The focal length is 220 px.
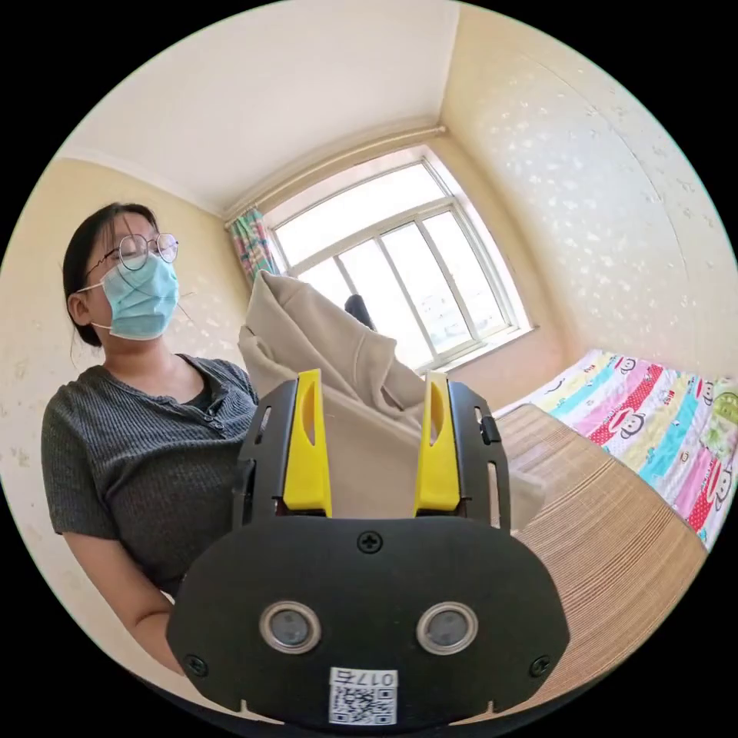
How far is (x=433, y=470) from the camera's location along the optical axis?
0.068 metres

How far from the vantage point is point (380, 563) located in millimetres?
40

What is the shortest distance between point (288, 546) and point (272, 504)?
18mm

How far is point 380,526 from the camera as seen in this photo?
4.7 cm

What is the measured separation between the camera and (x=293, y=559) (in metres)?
0.040

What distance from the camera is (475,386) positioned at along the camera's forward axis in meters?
1.932

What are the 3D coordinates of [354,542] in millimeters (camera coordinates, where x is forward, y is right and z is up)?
(44, -4, -40)

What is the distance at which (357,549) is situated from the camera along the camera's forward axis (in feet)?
0.140

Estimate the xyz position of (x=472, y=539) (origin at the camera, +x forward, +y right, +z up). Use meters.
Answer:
(0.043, 0.026, -0.041)

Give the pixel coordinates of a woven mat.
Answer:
[615,538]

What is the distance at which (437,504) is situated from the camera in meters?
0.059

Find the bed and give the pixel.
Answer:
(653, 430)

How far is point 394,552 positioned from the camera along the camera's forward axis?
42 millimetres
